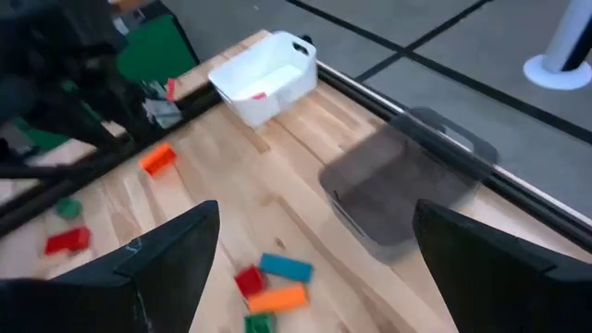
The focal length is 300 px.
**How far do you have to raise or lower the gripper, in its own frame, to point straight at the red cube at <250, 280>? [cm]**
22.4 cm down

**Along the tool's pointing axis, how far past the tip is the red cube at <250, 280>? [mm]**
around 220 mm

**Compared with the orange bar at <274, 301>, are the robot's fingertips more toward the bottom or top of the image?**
top

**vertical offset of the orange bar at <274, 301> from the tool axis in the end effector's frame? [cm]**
23.7 cm down

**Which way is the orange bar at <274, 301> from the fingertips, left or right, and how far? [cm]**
3.7 cm to the left

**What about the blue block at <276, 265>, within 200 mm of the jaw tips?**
no

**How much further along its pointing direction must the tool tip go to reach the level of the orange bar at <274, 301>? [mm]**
around 198 mm

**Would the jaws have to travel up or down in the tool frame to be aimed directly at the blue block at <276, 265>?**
down

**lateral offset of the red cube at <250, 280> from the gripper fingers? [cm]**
7.0 cm to the left

